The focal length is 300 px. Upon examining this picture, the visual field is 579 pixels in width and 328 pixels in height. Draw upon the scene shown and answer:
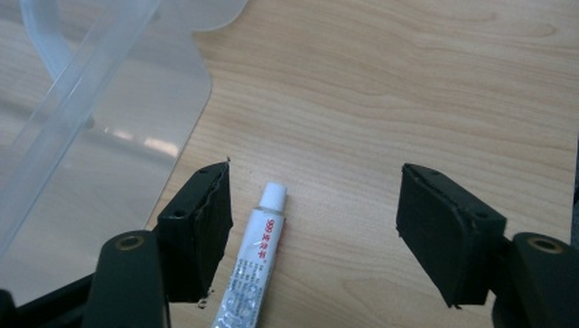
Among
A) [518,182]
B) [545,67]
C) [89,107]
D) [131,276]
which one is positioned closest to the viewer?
[131,276]

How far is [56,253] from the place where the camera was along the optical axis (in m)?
0.19

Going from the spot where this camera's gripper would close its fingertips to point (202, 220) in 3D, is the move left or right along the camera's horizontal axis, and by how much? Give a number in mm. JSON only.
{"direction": "left", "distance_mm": 30}

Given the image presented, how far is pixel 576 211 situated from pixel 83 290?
0.840 ft

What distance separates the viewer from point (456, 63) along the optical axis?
0.22m

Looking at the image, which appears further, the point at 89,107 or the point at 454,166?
the point at 454,166

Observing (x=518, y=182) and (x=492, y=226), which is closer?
(x=492, y=226)

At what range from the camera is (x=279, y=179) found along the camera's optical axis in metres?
0.20

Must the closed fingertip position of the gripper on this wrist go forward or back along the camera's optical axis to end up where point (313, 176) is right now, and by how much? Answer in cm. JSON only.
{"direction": "forward", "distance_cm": 8.7}

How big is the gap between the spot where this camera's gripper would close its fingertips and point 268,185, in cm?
7.6

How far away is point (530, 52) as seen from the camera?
217mm

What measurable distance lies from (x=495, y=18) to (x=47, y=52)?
0.28m

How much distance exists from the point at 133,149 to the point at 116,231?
5.7 cm

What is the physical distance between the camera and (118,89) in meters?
0.23

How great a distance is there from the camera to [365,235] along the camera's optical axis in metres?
0.19

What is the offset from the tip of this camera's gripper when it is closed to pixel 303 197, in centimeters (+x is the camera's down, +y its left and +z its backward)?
(1.6, -0.1, -8.3)

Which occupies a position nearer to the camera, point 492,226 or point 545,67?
point 492,226

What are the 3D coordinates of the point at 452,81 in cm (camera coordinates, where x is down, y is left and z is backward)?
(-6.0, -11.8, -21.4)

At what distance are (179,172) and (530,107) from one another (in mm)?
247

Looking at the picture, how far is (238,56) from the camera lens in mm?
231

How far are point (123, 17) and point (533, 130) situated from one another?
24.8cm

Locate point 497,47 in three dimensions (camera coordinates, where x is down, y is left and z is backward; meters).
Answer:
(-0.087, -0.156, -0.220)

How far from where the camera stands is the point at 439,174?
0.09 meters

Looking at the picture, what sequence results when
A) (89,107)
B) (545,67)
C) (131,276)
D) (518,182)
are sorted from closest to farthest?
1. (131,276)
2. (89,107)
3. (518,182)
4. (545,67)

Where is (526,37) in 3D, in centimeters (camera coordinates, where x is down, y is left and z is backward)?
(-9.4, -17.8, -22.1)

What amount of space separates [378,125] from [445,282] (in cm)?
14.6

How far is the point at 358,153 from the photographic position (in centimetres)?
20.2
